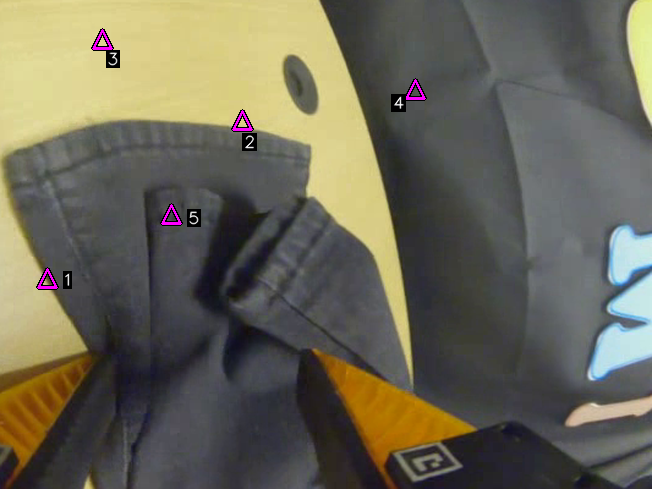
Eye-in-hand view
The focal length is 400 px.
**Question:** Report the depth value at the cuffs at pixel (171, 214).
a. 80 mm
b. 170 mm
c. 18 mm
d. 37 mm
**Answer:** b

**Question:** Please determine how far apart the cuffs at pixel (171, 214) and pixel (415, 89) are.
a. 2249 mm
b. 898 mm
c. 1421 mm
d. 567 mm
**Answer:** d

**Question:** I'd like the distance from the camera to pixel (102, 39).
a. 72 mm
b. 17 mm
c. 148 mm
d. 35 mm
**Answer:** c

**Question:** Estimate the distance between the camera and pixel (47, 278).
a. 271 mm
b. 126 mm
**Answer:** b

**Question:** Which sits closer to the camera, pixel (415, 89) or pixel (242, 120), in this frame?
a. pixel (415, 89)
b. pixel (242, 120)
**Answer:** b

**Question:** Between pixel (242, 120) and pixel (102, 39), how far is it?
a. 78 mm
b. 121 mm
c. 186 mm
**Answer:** b

